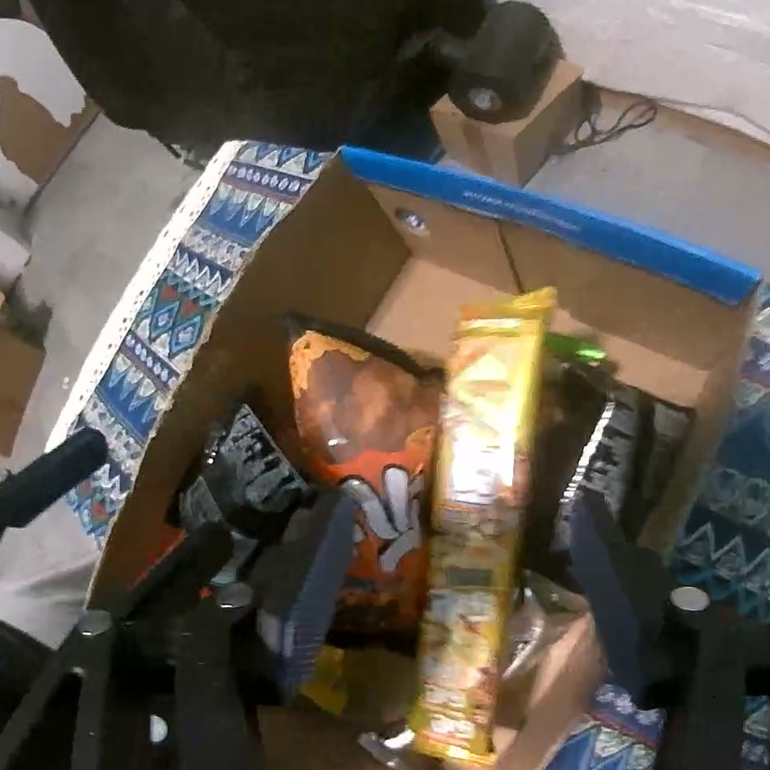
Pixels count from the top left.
Question: Tell me if the long yellow packet at (495,358) would slide into a 6.7cm opening without touching the sides. Answer yes or no.
Answer: Yes.

Question: distance the long yellow packet at (495,358) and the orange chip bag at (367,408)
Answer: Approximately 6.0cm.

Question: So how far away from us is the orange chip bag at (367,408) in this picture?
Answer: It's 21.2cm away.

Question: What's the camera's distance to the long yellow packet at (495,358)?
Answer: Maybe 20.7cm.

